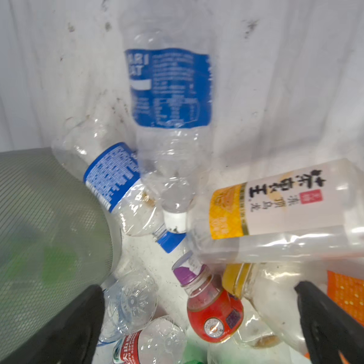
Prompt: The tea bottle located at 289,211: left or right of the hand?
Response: Right.

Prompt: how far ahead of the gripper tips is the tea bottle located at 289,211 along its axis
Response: Roughly 2 inches.

